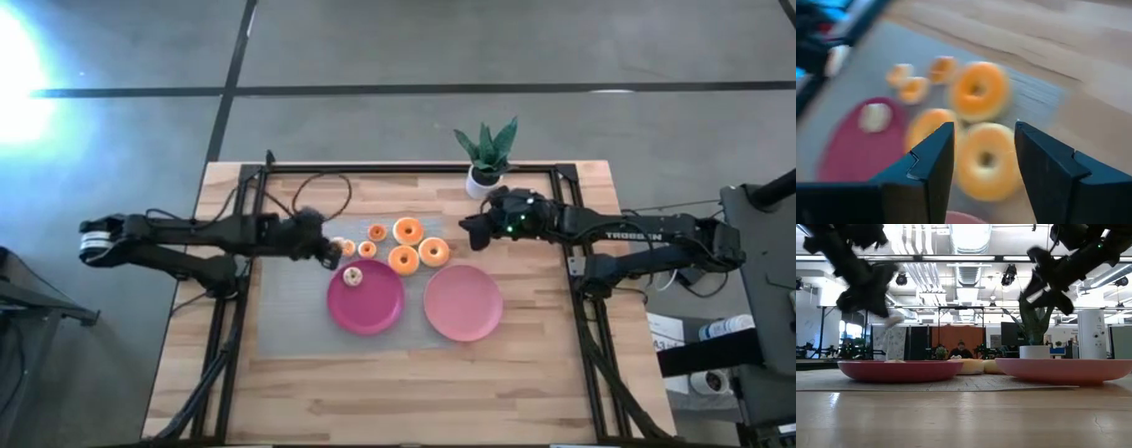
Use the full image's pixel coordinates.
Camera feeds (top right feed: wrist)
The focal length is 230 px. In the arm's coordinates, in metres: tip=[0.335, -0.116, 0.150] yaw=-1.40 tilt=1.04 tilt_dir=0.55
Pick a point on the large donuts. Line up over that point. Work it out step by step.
Large donuts: pixel (978, 91)
Going straight down, the gripper lands at: (1066, 188)
Offset right in the image ≈ -0.075 m
Offset up in the image ≈ 0.119 m
Image right, in the arm's axes = (cos(yaw), sin(yaw)) = (cos(-1.40), sin(-1.40)) = (0.170, -0.985)
Image up, in the arm's axes = (-sin(yaw), cos(yaw)) = (0.985, 0.170)
Move = offset right × image right + offset up × image up = -0.075 × (0.170, -0.985) + 0.119 × (0.985, 0.170) = (0.104, 0.094) m
Goal = tip + move = (0.335, -0.116) + (0.104, 0.094) = (0.439, -0.022) m
Length of the move = √(0.104² + 0.094²) = 0.140 m
Lined up already (within 0.02 m)? 0.140 ≥ 0.02, so no
